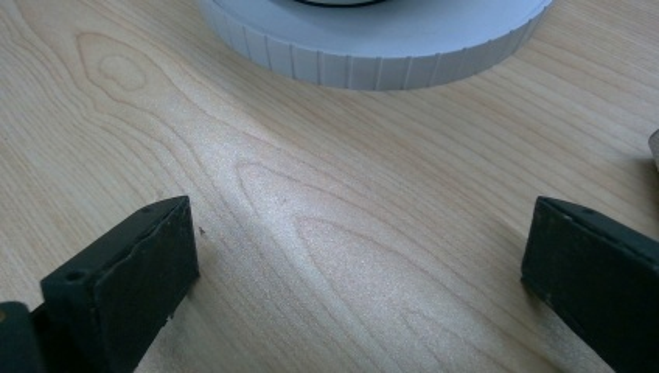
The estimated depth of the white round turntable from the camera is 0.12 meters.
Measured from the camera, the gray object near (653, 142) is 0.11 meters away.
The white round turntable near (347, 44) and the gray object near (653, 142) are 0.10 meters apart.
